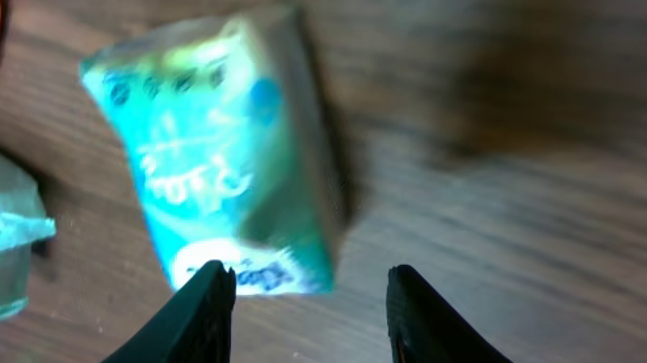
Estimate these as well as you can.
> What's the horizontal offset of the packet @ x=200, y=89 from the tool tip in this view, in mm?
26 millimeters left
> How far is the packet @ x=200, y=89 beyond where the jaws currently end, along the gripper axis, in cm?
1.6 centimeters
